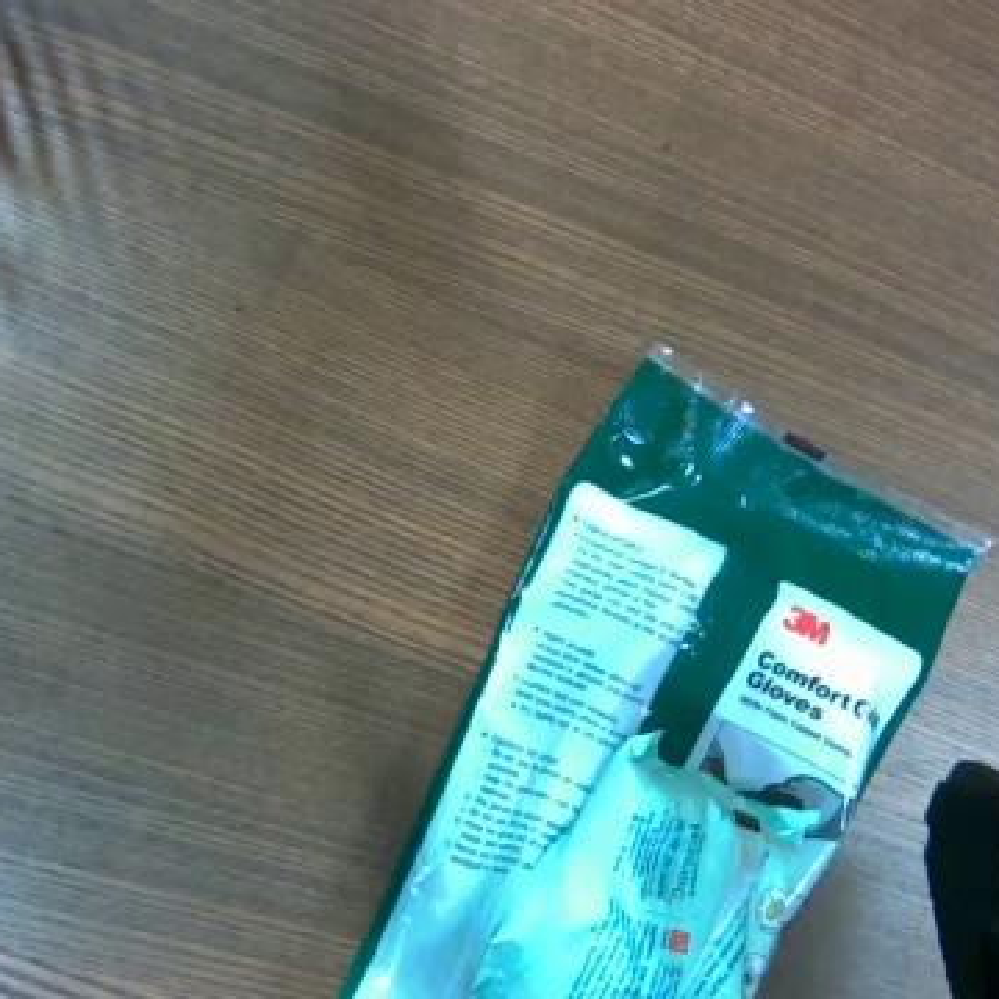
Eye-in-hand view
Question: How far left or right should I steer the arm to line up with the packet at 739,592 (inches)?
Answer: 3.3 inches right or so.

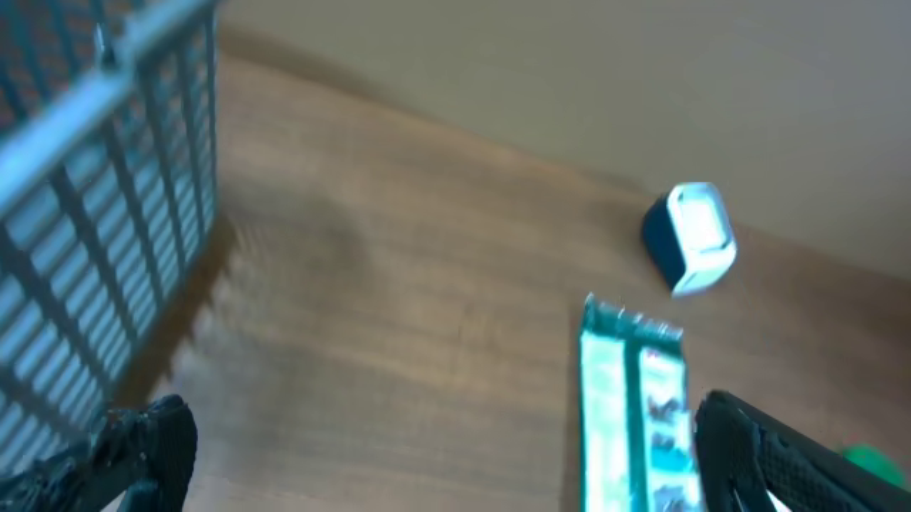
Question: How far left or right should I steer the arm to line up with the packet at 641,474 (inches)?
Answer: 7.1 inches right or so.

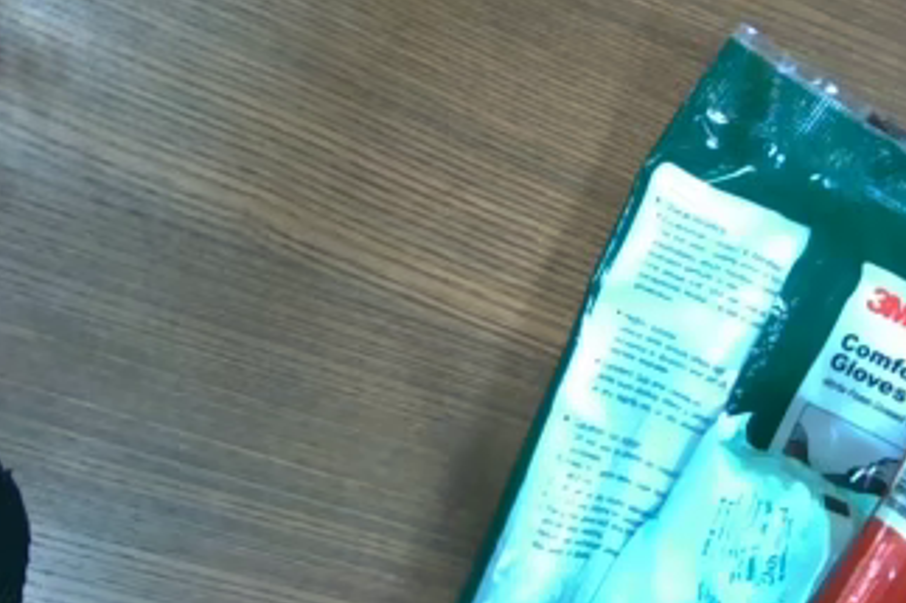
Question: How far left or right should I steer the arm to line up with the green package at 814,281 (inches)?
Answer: 3.2 inches right or so.

